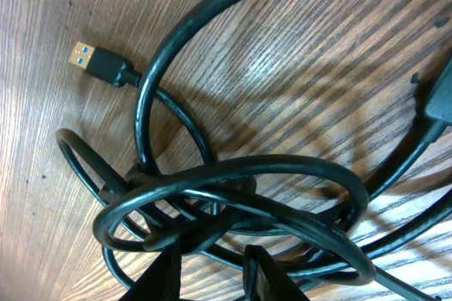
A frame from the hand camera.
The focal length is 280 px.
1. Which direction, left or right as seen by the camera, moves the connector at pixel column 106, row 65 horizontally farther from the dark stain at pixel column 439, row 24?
left
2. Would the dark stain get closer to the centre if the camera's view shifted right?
yes
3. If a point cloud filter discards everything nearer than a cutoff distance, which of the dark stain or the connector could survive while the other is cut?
the connector
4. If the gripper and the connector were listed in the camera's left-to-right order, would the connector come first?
yes
